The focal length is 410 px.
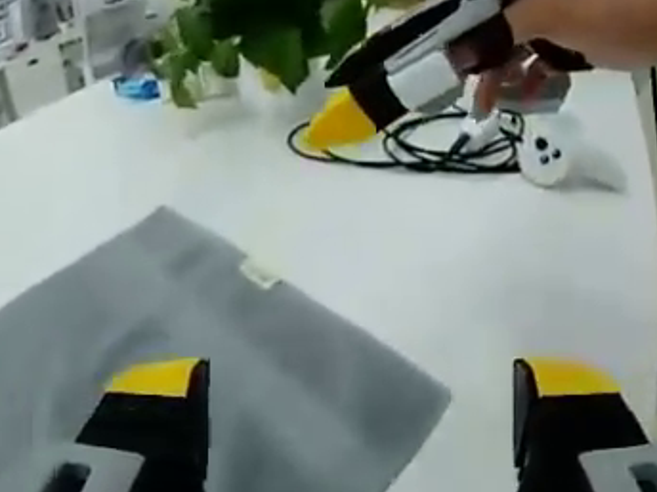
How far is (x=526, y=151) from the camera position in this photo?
0.409m

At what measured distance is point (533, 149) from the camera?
402 mm

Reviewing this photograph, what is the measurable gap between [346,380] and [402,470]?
0.234ft

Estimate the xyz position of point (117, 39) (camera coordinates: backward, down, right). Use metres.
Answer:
(-2.132, -1.261, -1.428)

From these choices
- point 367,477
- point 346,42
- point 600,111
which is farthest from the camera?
point 600,111

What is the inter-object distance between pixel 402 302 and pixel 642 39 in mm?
240

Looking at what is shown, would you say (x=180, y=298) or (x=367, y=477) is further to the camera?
(x=180, y=298)

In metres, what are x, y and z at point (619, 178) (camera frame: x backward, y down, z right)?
(-0.373, -0.066, 0.332)

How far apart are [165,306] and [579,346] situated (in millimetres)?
319

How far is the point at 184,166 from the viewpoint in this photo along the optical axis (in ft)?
1.623

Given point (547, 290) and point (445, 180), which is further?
point (445, 180)

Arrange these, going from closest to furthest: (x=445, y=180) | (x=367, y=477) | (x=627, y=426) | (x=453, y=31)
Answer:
(x=627, y=426) < (x=453, y=31) < (x=367, y=477) < (x=445, y=180)

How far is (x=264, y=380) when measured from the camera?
0.851ft

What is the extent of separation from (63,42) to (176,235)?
8.150 ft

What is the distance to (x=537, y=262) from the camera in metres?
0.319

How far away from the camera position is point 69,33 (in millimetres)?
1953

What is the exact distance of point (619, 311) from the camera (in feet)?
0.861

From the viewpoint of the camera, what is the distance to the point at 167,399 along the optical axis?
0.296ft

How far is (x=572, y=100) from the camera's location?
2.007 ft

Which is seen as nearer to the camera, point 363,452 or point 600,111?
point 363,452

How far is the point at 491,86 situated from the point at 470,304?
0.529ft

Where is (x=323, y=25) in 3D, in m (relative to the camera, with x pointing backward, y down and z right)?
(-0.452, -0.271, -0.012)

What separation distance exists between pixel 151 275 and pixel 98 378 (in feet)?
0.372
